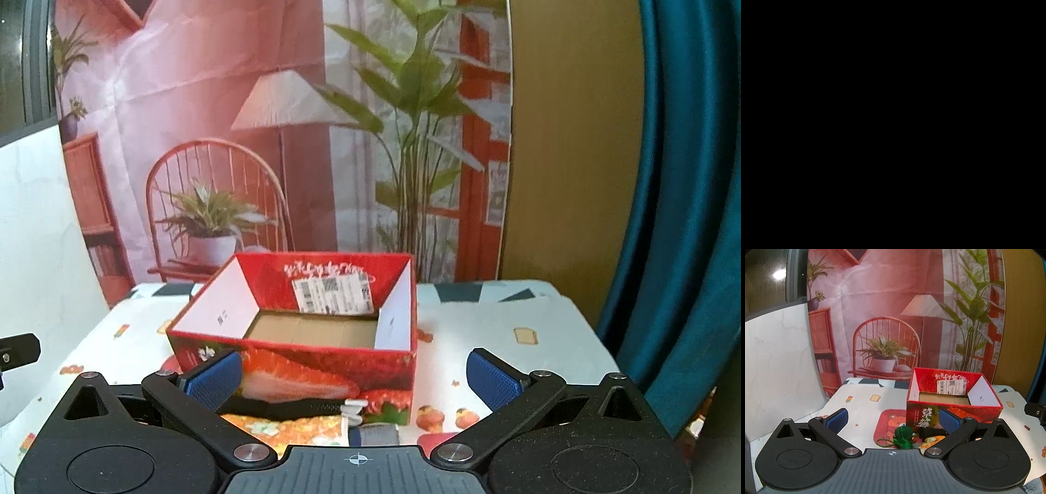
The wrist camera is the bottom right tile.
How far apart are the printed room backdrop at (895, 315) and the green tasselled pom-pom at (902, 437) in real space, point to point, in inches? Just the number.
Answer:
22.8
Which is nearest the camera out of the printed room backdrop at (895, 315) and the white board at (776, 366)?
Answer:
printed room backdrop
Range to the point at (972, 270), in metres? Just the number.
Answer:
0.477
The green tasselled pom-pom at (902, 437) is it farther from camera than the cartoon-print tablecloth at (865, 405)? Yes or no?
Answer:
No.
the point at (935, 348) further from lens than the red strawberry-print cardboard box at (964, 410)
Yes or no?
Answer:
Yes.
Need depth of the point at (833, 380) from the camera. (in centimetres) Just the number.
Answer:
94.2
